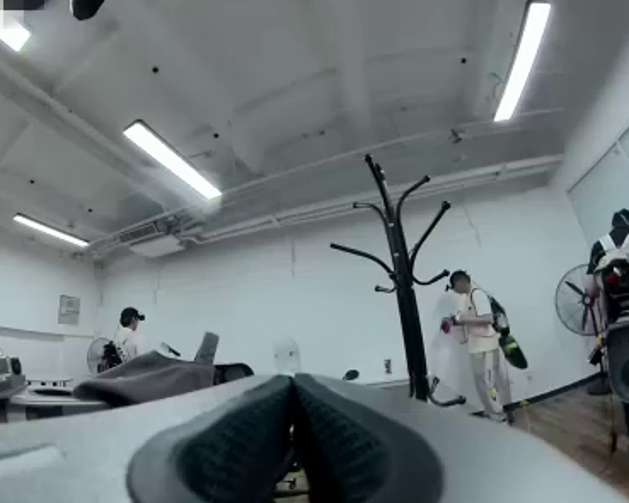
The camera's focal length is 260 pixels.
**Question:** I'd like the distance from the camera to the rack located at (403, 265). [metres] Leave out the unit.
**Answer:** 0.76

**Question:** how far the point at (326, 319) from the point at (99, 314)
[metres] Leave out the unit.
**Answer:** 5.22

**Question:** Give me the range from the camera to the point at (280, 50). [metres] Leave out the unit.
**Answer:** 2.25

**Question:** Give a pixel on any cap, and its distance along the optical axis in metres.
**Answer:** (147, 381), 0.22 metres

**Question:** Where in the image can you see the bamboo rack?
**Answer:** bamboo rack not visible

